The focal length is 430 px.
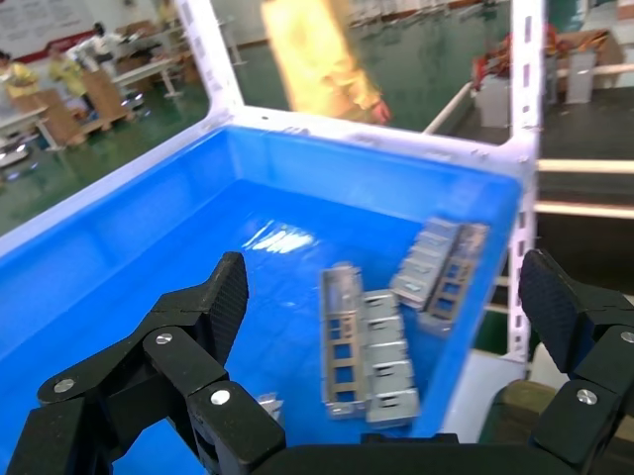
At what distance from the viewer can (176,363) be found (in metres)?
0.099

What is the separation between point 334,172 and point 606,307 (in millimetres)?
385

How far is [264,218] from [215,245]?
65mm

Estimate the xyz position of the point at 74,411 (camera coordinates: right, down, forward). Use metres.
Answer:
(-0.047, 0.034, 0.088)

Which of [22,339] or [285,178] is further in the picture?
[285,178]

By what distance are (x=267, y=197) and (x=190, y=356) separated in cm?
42.5

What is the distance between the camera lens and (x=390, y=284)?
1.266ft

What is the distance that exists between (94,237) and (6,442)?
0.174 metres

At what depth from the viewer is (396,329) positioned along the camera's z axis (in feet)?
1.083

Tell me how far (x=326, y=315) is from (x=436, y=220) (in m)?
0.160

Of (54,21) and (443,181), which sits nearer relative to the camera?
(443,181)

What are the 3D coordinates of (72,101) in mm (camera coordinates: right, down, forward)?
(-2543, -1428, 4763)

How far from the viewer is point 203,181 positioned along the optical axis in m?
0.517

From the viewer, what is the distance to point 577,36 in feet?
4.145

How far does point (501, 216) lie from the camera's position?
355 mm

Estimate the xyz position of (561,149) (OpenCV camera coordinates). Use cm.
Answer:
(58.6, -21.1, 98.2)

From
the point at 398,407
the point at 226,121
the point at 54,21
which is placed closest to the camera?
the point at 398,407

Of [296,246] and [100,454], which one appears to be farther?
[296,246]

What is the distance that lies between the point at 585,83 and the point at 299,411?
4.361ft

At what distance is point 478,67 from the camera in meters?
1.297

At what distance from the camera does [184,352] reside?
10.2cm

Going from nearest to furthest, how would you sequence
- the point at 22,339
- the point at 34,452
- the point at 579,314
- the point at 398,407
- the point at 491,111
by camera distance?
the point at 34,452
the point at 579,314
the point at 398,407
the point at 22,339
the point at 491,111

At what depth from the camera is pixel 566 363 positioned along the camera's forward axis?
0.387 feet
